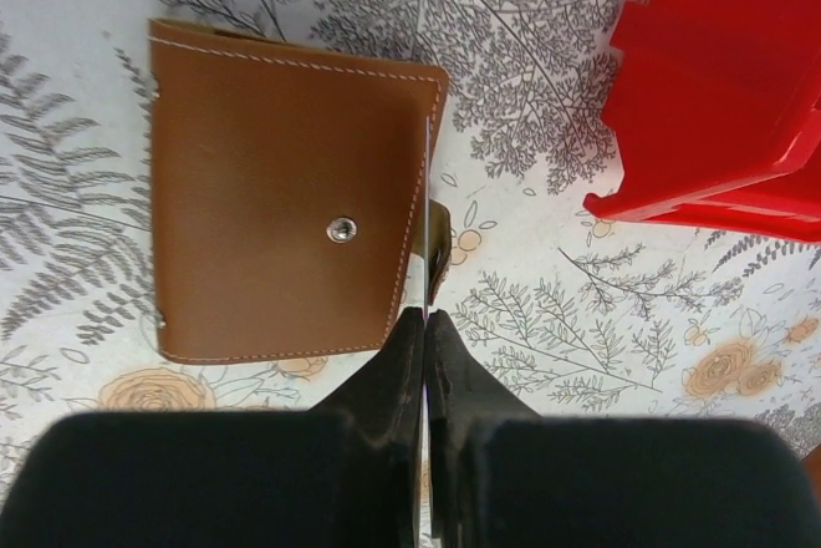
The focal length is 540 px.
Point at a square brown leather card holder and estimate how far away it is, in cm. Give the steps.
Location: (290, 123)
Endpoints: (153, 191), (423, 191)
Apparent size = 423 − 153 = 270 px
Real size ≈ 7.7 cm
Depth = focal length × real size / apparent size = 540 × 7.7 / 270 = 15.4 cm
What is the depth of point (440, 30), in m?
0.159
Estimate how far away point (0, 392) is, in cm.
18.0
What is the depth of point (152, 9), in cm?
13.5
